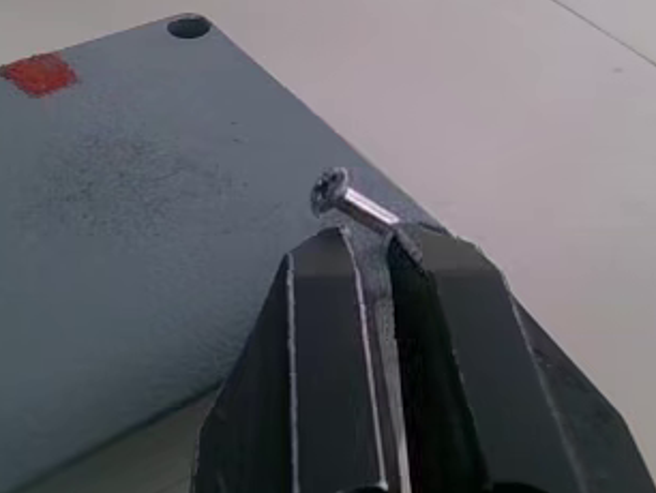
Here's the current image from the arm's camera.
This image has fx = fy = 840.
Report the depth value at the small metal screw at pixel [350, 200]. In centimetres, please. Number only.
11.2
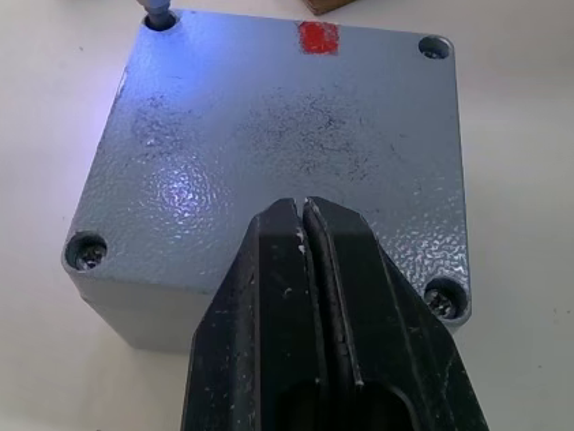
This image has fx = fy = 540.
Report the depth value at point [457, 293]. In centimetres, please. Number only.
9.6
